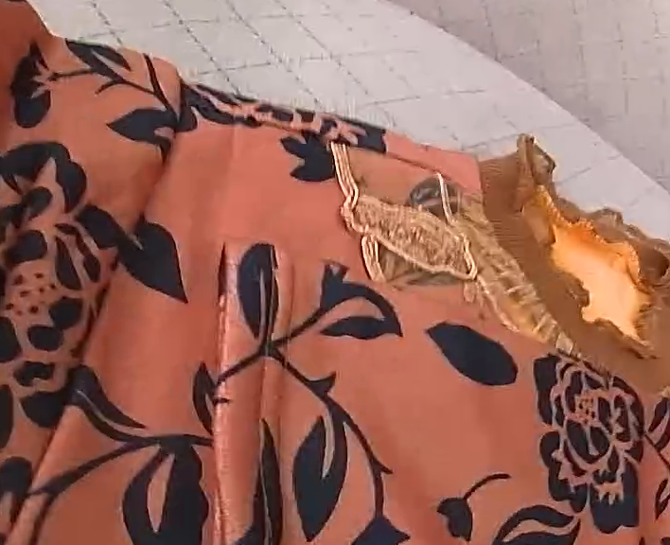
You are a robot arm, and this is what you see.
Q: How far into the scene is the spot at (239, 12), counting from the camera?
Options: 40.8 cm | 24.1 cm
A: 24.1 cm
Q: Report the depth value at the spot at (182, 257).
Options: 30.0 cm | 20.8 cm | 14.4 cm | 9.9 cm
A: 14.4 cm
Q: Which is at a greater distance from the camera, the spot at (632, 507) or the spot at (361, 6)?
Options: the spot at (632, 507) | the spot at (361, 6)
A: the spot at (361, 6)
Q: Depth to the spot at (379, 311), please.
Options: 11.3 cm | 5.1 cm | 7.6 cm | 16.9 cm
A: 16.9 cm
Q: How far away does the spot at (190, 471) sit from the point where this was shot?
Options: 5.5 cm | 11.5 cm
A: 11.5 cm
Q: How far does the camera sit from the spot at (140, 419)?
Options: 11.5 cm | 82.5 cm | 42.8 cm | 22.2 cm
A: 11.5 cm
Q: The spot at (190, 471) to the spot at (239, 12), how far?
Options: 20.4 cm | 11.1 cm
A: 20.4 cm
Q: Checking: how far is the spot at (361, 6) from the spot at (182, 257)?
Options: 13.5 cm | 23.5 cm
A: 23.5 cm
